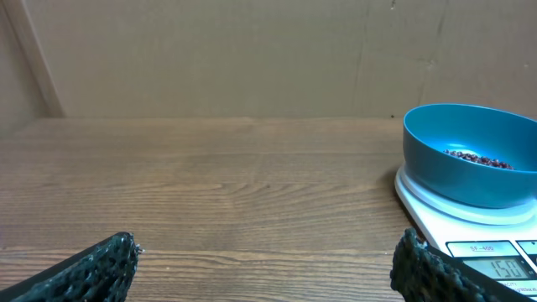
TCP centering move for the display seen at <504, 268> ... Right: 8.9 inches / down: 5.6 inches.
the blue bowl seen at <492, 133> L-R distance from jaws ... Right: 12.1 inches.
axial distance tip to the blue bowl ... 10.8 inches.
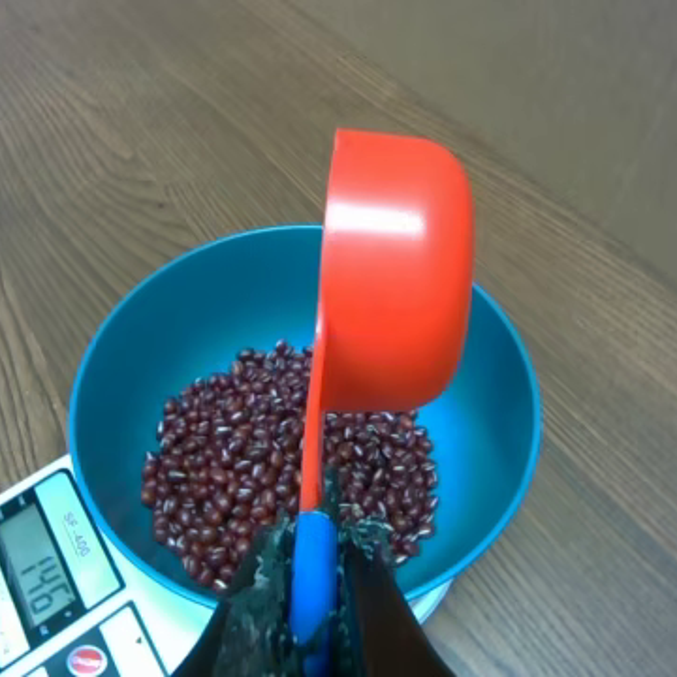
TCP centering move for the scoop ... Right: 0.5 inches / up: 1.6 inches.
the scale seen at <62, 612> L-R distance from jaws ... Left: 4.4 inches.
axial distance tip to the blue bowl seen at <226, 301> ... 7.6 inches.
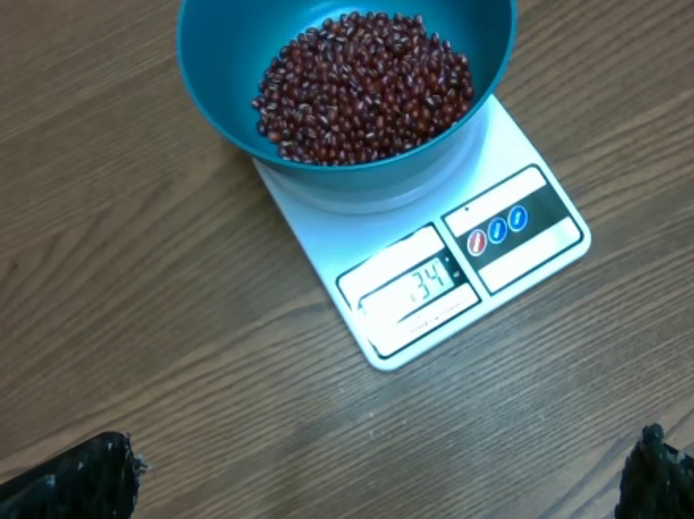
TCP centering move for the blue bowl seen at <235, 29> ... Left: 3.4 inches / up: 2.9 inches.
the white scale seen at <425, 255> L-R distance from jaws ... Right: 0.9 inches.
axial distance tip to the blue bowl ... 10.0 inches.
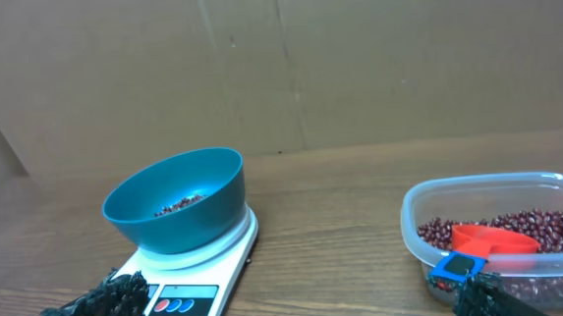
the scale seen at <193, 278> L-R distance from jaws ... Left: 4.9 inches.
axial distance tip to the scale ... 7.7 inches.
